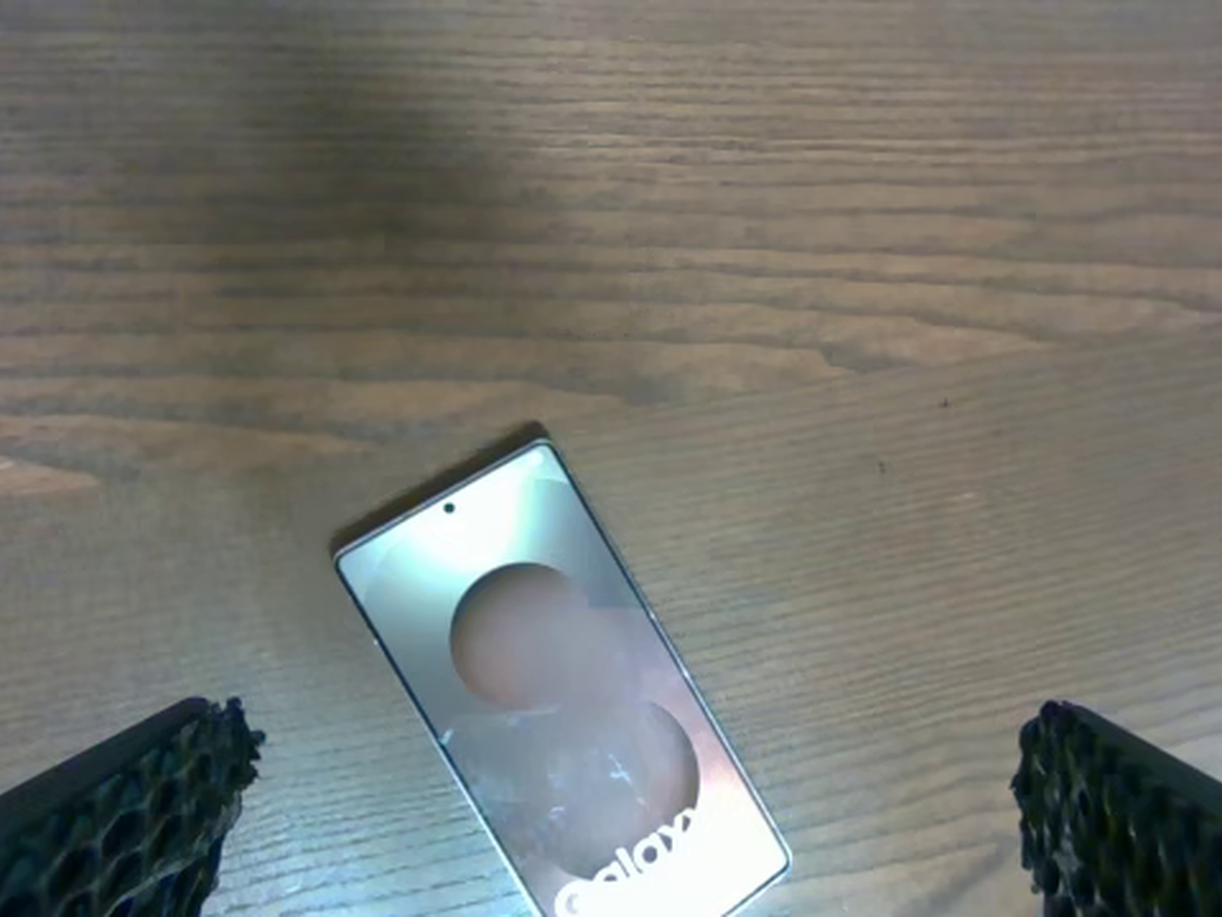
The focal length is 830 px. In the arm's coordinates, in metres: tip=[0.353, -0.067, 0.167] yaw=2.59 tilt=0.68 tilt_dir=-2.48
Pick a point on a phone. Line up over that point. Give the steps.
Phone: at (523, 640)
Where the gripper would land: (481, 659)
Offset right in the picture ≈ 0.013 m
Offset up in the picture ≈ 0.006 m
Picture right, in the arm's axes = (cos(yaw), sin(yaw)) = (cos(2.59), sin(2.59)) = (-0.852, 0.524)
Picture up, in the arm's axes = (-sin(yaw), cos(yaw)) = (-0.524, -0.852)
Move = offset right × picture right + offset up × picture up = 0.013 × (-0.852, 0.524) + 0.006 × (-0.524, -0.852) = (-0.014, 0.002) m
New position = tip + move = (0.353, -0.067) + (-0.014, 0.002) = (0.339, -0.065) m
Distance to move = √((-0.014)² + 0.002²) = 0.014 m
Already lined up (within 0.02 m)? 0.014 < 0.02, so yes
